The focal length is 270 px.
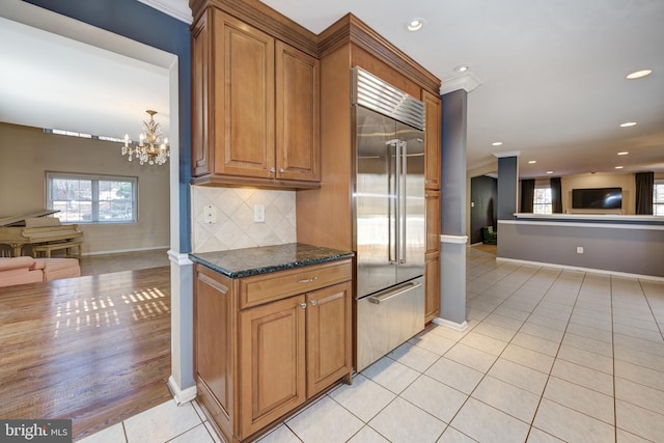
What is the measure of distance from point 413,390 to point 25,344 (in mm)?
3331

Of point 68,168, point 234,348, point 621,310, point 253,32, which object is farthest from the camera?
point 68,168

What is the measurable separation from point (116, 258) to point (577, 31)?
8635mm

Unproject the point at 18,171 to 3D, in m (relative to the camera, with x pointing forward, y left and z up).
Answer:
(5.80, 6.85, 1.09)

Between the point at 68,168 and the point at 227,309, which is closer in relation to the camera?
the point at 227,309

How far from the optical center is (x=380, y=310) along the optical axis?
203 cm

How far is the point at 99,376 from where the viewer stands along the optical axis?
1971 mm

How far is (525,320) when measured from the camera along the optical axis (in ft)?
9.73

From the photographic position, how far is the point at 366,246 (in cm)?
192

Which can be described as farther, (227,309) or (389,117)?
(389,117)

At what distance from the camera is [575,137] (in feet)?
15.7

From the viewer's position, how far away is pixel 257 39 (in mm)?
1697

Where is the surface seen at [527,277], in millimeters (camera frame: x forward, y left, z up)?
(4789, -3527, -1010)

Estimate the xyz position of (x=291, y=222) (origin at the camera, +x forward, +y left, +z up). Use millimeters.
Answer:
(2275, 351, -9)

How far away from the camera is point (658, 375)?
1.98 metres

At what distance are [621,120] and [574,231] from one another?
233 cm

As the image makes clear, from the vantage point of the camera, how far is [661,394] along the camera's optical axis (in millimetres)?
1766

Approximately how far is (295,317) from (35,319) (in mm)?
3334

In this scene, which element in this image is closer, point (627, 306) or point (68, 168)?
point (627, 306)

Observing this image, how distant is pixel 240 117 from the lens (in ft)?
5.31

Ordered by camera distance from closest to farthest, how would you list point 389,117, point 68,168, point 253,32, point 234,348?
1. point 234,348
2. point 253,32
3. point 389,117
4. point 68,168

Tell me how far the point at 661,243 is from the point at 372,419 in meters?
6.07

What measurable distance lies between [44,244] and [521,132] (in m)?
9.68
